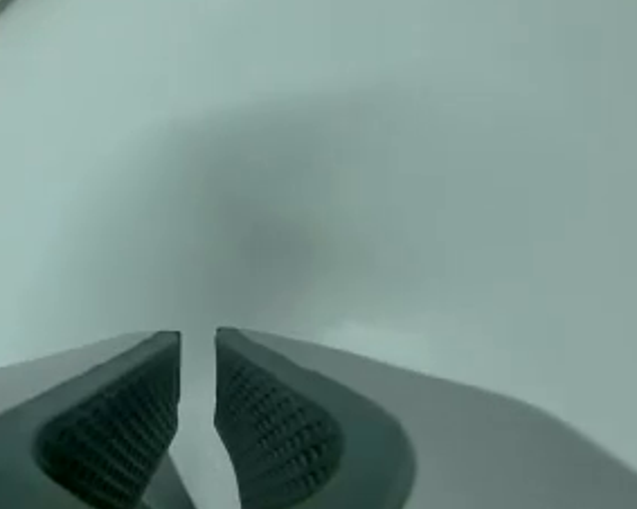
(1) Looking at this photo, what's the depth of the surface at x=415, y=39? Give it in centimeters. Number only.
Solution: 24.3
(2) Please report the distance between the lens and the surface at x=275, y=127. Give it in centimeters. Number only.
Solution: 27.6
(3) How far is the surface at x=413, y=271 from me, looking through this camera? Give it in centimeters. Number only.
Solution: 22.8
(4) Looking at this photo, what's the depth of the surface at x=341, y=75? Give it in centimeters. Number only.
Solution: 26.1
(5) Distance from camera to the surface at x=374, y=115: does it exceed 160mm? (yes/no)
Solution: yes
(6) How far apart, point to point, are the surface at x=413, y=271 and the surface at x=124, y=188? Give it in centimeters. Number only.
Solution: 30.4
